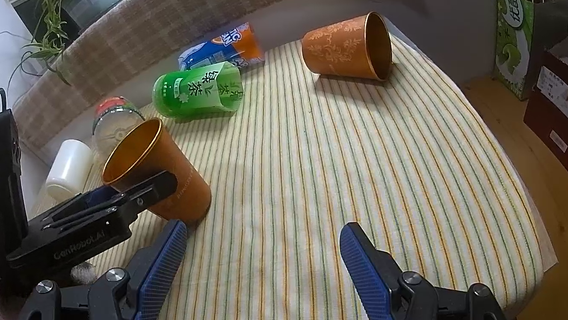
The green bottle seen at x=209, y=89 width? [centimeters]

around 6.2 cm

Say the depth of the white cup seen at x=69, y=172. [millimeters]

around 357 mm

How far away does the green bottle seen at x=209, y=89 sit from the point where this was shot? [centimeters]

around 30.2 cm

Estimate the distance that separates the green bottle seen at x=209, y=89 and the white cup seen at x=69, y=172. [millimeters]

around 289 mm

